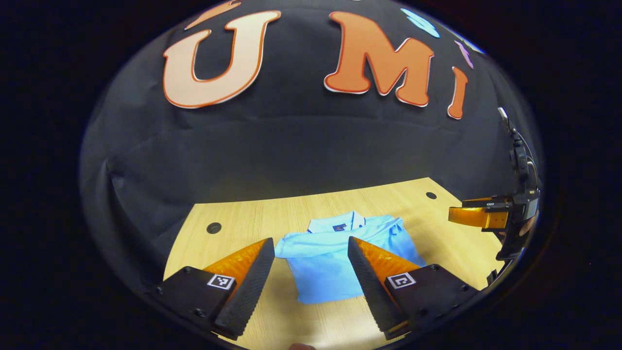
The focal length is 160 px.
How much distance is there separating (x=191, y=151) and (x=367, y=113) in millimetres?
503

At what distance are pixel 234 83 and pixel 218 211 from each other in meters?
0.470

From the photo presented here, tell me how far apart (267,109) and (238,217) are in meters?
0.390

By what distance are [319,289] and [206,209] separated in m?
0.499

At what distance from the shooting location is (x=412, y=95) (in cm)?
31.4

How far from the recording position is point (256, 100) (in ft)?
0.981

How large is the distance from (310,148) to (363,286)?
0.376 metres

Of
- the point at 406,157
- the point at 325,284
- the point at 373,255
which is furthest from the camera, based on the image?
the point at 406,157

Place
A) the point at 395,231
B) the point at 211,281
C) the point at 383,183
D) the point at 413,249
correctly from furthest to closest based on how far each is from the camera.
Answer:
the point at 383,183
the point at 395,231
the point at 413,249
the point at 211,281

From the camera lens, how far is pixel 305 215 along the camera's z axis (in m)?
0.482

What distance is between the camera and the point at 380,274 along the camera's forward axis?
0.267ft

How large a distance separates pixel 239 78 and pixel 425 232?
0.688 meters

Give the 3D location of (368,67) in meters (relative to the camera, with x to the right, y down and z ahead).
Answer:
(0.146, -0.312, 0.268)

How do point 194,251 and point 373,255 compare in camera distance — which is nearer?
point 373,255

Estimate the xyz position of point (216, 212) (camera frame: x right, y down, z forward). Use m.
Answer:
(-0.338, 0.137, 0.483)

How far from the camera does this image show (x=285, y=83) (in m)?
0.283

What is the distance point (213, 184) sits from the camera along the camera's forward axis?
428 mm

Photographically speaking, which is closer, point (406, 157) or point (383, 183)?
point (406, 157)

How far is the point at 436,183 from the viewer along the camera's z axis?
0.590 m

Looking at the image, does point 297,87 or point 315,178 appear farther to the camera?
point 315,178

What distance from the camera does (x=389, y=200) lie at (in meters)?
0.520

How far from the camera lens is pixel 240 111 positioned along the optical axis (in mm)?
308

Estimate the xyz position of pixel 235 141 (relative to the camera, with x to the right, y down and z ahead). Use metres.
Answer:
(-0.190, -0.110, 0.355)
